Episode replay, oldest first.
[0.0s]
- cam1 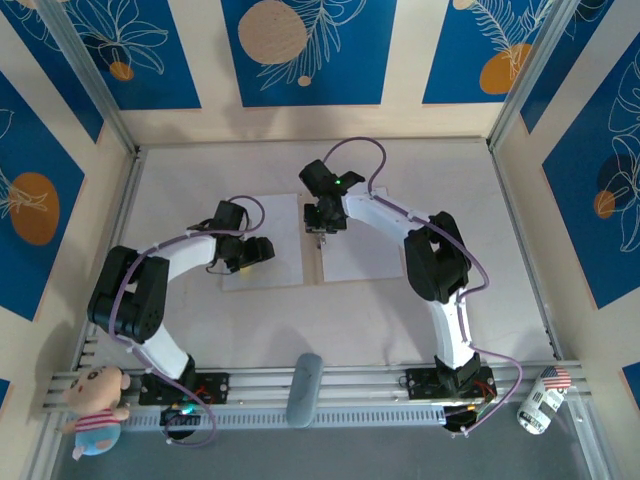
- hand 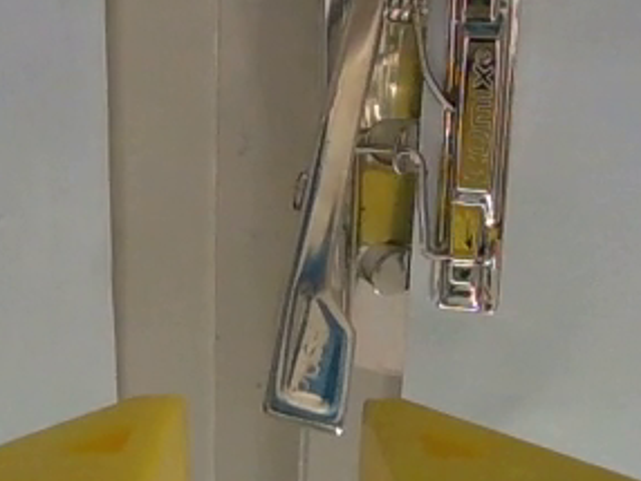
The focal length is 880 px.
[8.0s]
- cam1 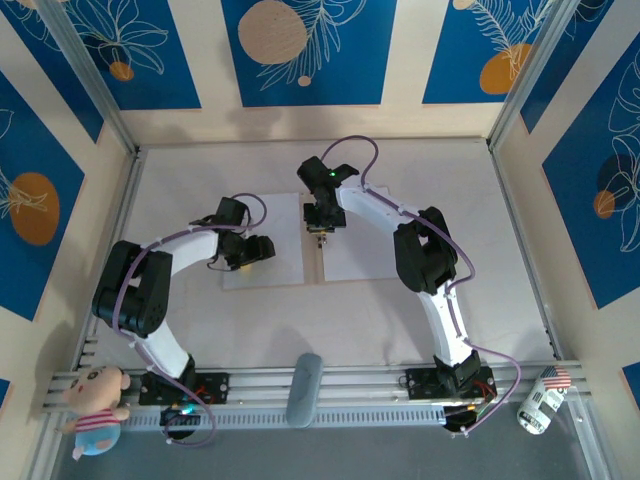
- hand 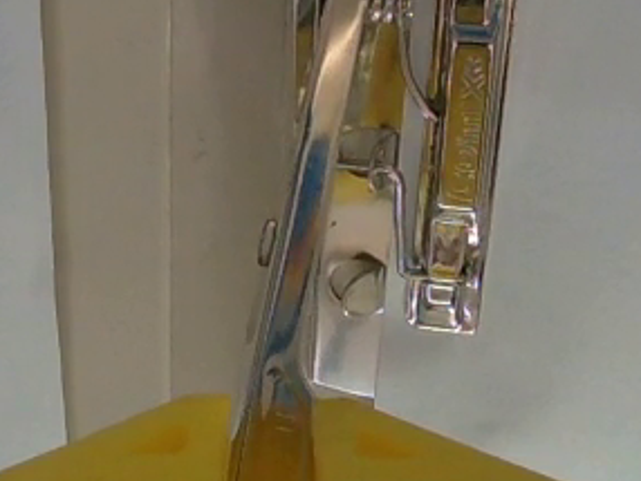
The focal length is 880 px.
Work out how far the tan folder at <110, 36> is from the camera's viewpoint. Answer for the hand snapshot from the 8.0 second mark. 13.4 centimetres
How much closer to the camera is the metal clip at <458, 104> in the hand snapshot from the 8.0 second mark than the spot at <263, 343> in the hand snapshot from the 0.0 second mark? 4.1 centimetres
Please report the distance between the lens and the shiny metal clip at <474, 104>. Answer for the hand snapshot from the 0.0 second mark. 14.6 centimetres
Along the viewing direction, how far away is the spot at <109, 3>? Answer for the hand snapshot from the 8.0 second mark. 13.1 centimetres
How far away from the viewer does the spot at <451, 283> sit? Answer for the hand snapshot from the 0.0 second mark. 15.9 centimetres
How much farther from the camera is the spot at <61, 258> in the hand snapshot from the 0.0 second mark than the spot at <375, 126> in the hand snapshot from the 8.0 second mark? 4.3 centimetres
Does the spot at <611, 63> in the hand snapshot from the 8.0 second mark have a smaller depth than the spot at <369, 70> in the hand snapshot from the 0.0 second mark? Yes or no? Yes
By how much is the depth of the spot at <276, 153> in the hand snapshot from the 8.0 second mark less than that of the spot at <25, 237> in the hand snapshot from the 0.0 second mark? 3.2 centimetres
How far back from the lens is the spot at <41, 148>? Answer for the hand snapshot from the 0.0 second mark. 16.3 centimetres
